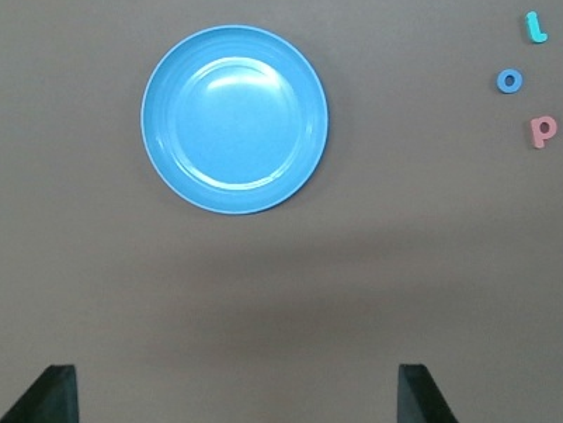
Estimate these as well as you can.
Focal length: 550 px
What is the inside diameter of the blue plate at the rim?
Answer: 7.3 inches
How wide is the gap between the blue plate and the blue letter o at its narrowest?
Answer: 7.0 inches
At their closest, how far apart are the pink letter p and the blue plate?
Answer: 8.3 inches
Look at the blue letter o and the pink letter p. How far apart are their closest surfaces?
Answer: 1.4 inches
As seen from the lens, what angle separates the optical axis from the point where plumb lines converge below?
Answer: 11 deg
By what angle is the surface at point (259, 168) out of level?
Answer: 3 deg
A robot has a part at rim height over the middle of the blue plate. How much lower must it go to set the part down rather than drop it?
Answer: 0.6 inches
